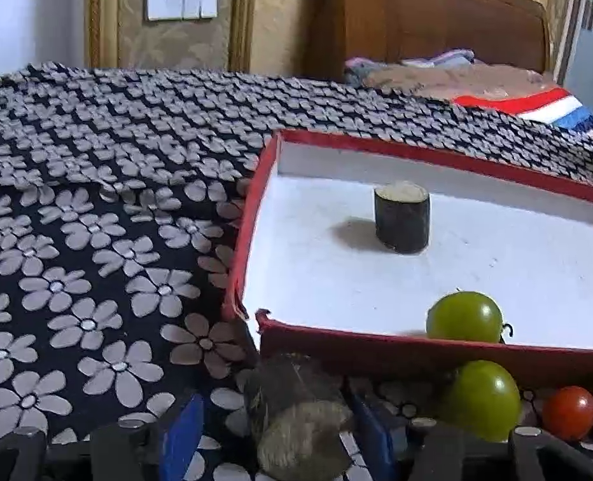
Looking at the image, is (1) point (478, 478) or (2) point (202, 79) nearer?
(1) point (478, 478)

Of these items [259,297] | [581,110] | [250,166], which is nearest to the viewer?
[259,297]

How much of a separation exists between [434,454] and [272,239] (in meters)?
0.20

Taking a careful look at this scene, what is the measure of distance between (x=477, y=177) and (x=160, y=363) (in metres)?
0.27

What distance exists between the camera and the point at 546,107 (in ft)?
4.91

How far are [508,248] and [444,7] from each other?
1.51 meters

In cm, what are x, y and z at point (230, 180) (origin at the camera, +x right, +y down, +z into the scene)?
(-4.6, -4.2, 33.2)

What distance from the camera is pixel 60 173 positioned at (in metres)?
0.34

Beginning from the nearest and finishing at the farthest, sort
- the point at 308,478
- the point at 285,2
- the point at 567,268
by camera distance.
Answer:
1. the point at 308,478
2. the point at 567,268
3. the point at 285,2

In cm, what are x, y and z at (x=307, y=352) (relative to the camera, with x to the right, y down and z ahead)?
(0.4, 4.3, 18.0)

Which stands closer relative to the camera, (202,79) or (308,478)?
(308,478)

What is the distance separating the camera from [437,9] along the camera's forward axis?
4.842 feet

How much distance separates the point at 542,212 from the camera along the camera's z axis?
14.17 inches

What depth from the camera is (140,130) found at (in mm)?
430

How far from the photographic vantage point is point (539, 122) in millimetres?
668

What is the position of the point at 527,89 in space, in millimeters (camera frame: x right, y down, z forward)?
(844, -570, 1545)

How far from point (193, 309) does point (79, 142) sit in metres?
0.26

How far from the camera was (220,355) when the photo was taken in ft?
0.65

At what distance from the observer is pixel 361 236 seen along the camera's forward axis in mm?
294

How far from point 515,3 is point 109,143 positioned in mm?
2239

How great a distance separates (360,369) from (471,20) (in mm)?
1858

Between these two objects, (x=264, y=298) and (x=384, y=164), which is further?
(x=384, y=164)

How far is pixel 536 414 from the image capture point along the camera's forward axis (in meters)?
0.18
